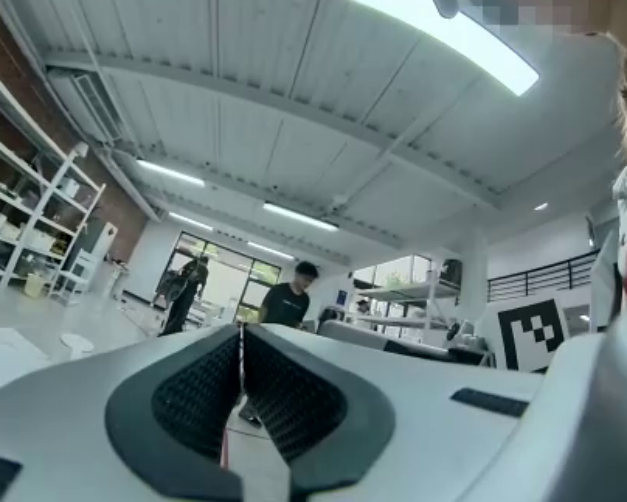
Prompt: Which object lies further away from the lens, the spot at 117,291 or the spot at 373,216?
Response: The spot at 117,291, it's more distant.

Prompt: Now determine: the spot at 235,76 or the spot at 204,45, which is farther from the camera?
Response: The spot at 235,76, I'd say.

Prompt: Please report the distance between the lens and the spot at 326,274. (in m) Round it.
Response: I'd estimate 6.7 metres.

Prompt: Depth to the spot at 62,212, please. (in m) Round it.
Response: The depth is 2.5 metres.

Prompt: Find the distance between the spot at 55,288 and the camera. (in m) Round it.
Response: About 2.4 metres from the camera.

